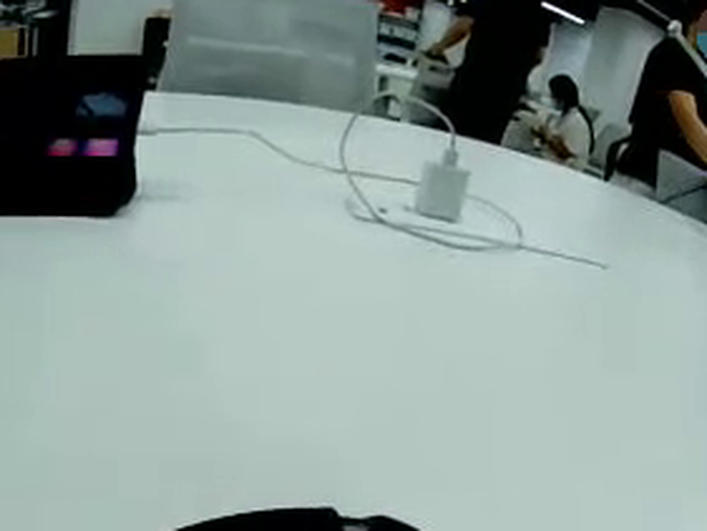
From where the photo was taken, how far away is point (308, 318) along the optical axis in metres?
0.316

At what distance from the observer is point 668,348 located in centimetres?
42.3

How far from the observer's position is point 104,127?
0.388 metres

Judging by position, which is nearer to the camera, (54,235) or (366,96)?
(54,235)

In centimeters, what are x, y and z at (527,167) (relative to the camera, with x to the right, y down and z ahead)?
(35.2, -21.2, 104.3)

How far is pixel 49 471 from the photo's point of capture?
6.77 inches

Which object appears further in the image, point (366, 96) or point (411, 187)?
point (366, 96)

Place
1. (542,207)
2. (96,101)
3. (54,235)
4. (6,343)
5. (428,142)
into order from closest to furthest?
(6,343) < (54,235) < (96,101) < (542,207) < (428,142)

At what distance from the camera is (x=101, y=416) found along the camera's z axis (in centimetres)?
20.7

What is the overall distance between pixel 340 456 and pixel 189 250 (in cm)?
20.7

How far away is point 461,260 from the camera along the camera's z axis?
46.2 centimetres

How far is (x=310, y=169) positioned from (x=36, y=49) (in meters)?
5.313

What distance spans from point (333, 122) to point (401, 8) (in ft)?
18.939

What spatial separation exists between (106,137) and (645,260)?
677mm

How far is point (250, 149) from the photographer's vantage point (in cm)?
65.5

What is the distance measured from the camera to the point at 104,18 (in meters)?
4.318

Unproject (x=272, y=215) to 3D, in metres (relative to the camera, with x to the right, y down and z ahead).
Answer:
(-0.069, -0.045, 0.459)

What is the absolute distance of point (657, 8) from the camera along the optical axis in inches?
188.68

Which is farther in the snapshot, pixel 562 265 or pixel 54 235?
pixel 562 265

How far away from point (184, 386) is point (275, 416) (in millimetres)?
46

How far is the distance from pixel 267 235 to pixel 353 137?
48.5 cm

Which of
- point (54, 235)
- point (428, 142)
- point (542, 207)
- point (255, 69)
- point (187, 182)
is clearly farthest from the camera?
point (255, 69)

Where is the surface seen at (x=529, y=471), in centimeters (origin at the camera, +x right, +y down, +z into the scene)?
(8.8, 9.6, 23.6)
